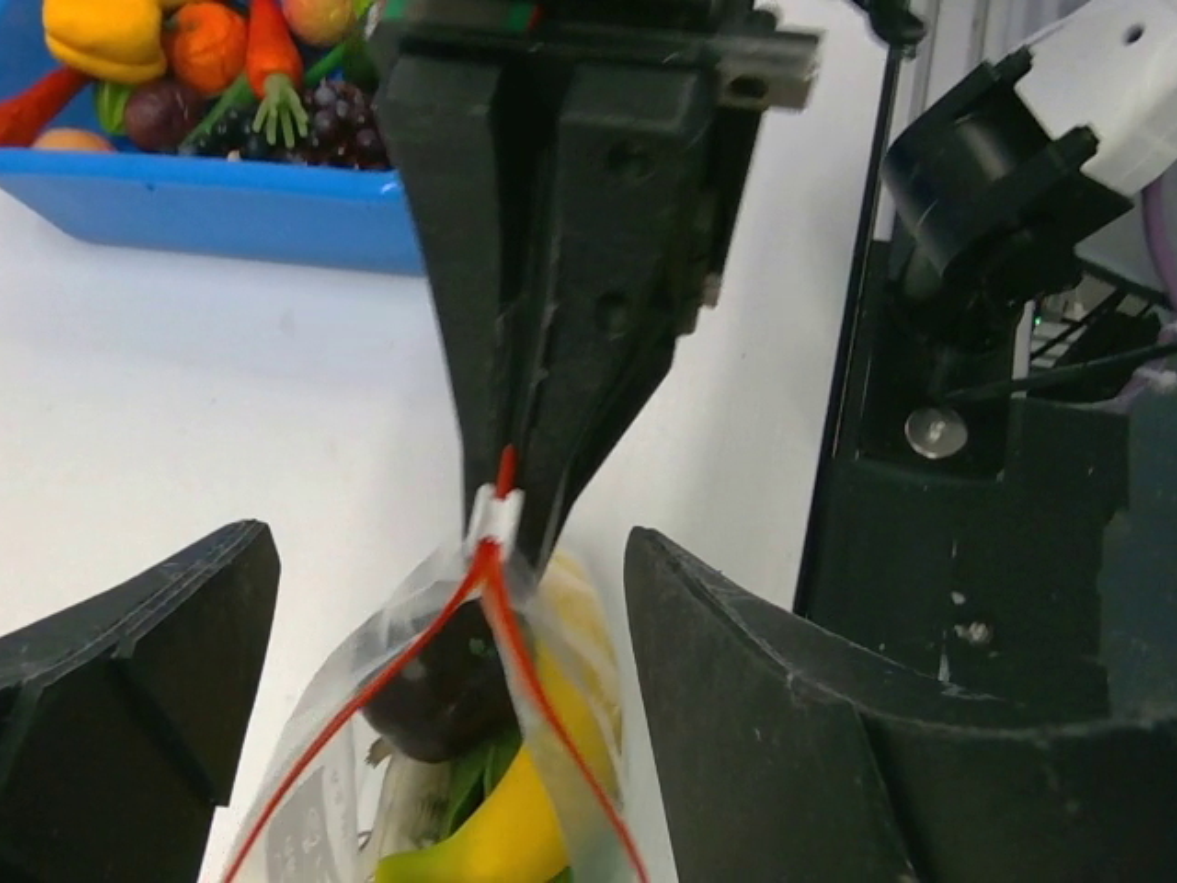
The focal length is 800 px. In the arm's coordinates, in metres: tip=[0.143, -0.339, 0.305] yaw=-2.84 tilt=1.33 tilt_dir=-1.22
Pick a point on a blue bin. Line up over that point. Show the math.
Blue bin: at (175, 203)
Going straight down, the gripper lands at: (470, 572)
Gap right in the image ~ -0.234 m
Gap up in the image ~ 0.303 m
Image right, in the arm's axes = (cos(yaw), sin(yaw)) = (cos(-2.84), sin(-2.84)) = (-0.955, -0.297)
Image up, in the arm's axes = (-sin(yaw), cos(yaw)) = (0.297, -0.955)
Move = gap right * image right + gap up * image up = -0.234 * (-0.955, -0.297) + 0.303 * (0.297, -0.955) = (0.313, -0.220) m
Target = tip + move = (0.143, -0.339) + (0.313, -0.220) = (0.456, -0.559) m
Distance to move = sqrt(0.313**2 + (-0.220)**2) = 0.383 m
Lined up before the move (within 0.02 m)? 0.383 >= 0.02, so no
